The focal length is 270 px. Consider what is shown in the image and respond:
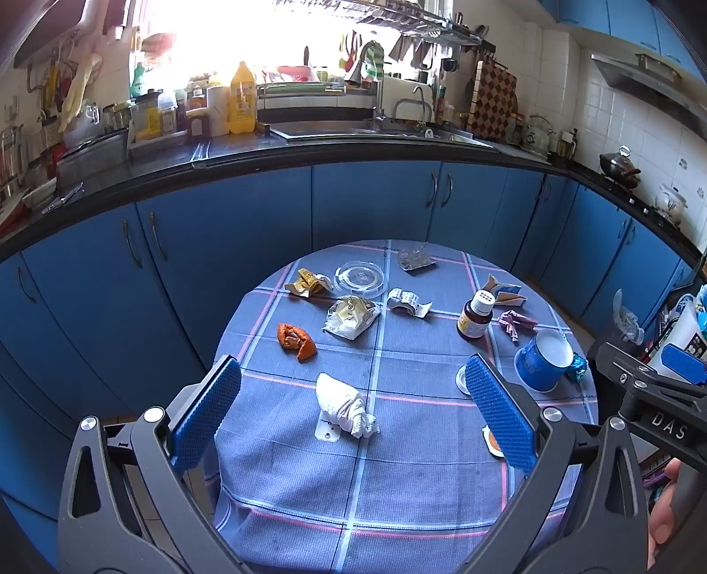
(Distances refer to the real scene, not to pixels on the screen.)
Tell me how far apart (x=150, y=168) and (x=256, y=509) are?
60.5cm

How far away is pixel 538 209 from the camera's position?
108.3cm

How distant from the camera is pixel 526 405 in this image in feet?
0.24

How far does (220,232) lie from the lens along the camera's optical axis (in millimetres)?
514

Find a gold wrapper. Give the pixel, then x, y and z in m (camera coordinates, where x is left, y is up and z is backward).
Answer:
(309,283), at (0.063, 0.001, -0.404)

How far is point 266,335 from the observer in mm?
353

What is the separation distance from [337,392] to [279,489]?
0.396 ft

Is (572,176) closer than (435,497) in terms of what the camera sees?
No

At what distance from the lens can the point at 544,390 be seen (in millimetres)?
291

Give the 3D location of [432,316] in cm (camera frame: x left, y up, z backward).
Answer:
(-12.2, -5.0, -40.1)

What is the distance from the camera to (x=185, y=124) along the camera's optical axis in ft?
2.02

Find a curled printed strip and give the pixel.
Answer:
[409,303]

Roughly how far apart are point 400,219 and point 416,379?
50.7 centimetres

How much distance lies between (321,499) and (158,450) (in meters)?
0.22

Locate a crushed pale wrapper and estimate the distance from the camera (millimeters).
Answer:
(351, 317), 365 millimeters

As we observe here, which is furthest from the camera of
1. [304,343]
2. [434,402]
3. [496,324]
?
[496,324]

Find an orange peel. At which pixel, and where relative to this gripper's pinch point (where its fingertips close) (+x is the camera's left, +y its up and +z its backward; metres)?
[296,341], offset (0.069, -0.037, -0.202)

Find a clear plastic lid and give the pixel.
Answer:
(360, 277)

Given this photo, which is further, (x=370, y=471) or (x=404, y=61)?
(x=404, y=61)

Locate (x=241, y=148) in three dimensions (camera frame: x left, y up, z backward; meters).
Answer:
(0.229, 0.280, -0.481)

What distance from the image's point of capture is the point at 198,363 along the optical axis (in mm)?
690

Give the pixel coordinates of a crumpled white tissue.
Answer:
(347, 406)

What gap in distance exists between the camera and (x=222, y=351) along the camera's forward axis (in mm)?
324
